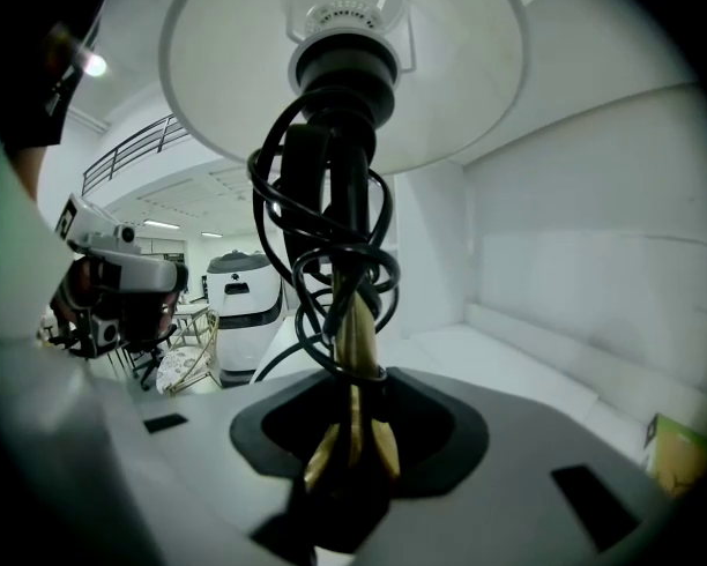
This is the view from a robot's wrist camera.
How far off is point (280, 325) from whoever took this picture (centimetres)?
About 121.3 centimetres

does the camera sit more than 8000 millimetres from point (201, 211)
No

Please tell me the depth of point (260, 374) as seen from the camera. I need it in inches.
About 12.4 inches

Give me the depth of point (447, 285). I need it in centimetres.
About 44.6 centimetres

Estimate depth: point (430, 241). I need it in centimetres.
About 41.8 centimetres

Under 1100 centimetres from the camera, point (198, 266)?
Yes

